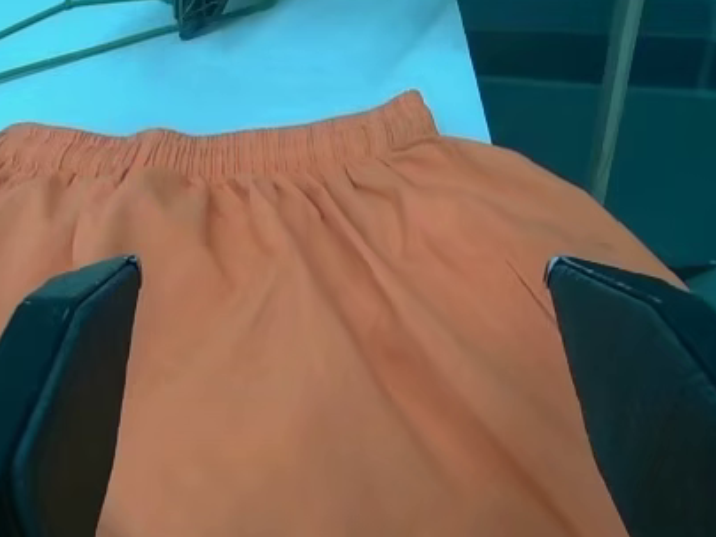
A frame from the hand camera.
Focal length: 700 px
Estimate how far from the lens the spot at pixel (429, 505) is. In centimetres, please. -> about 20.4 centimetres
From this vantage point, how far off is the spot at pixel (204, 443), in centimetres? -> about 21.6 centimetres
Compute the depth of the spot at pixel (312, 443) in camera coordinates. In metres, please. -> about 0.215 metres
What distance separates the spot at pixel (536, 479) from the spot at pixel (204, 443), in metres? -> about 0.098 metres
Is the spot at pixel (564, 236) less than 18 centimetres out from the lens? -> no
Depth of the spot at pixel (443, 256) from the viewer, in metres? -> about 0.264 metres
